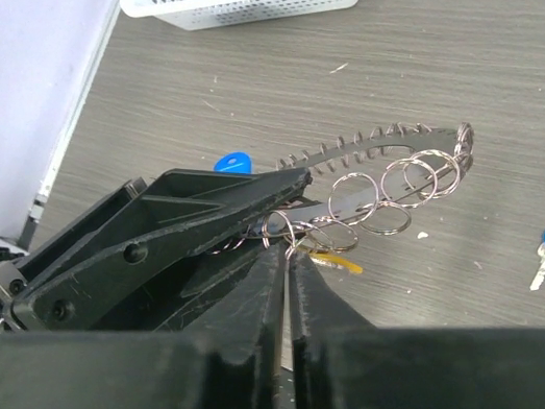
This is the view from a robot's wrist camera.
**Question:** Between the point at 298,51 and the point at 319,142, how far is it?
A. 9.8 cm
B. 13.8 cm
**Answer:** B

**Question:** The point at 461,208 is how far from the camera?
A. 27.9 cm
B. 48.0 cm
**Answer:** B

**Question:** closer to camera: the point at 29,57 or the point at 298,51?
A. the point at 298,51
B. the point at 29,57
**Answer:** A

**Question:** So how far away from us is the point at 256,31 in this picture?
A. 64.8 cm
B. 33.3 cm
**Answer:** A

